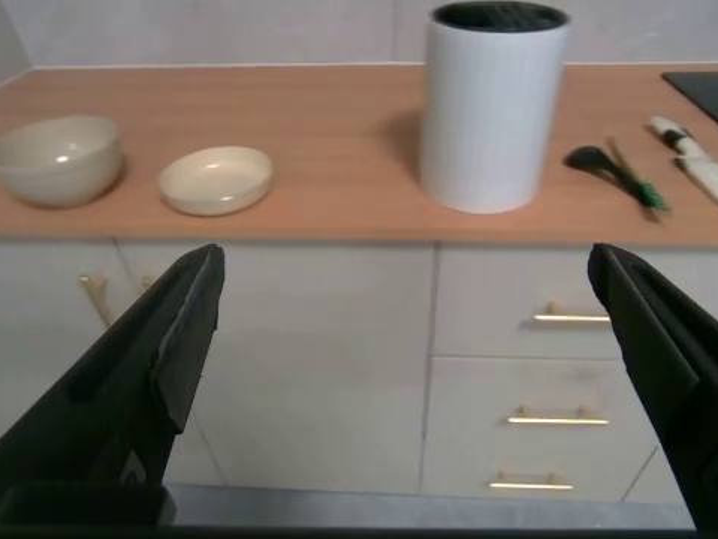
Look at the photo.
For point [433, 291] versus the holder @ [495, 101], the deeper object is point [433, 291].
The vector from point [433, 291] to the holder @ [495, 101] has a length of twenty-four centimetres.
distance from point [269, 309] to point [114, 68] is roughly sixty-seven centimetres
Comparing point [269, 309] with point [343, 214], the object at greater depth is point [269, 309].
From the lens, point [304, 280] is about sixty-one centimetres away.
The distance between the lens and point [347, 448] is ninety centimetres.
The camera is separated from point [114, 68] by ninety-eight centimetres.
